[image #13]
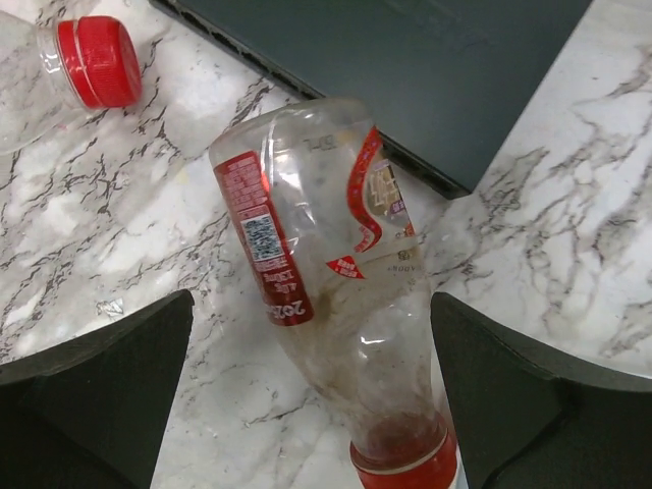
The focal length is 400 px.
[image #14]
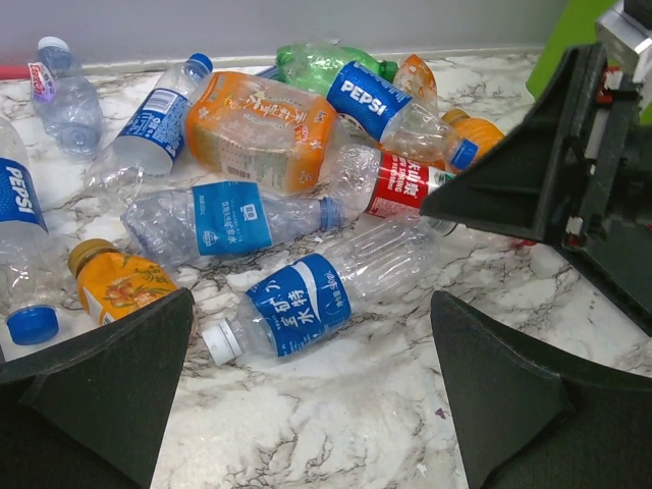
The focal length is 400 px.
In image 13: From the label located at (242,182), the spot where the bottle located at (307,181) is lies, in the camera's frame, 1.9 centimeters right, 0.1 centimeters up and 0.0 centimeters forward.
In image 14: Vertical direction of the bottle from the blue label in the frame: up
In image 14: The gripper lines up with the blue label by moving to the left.
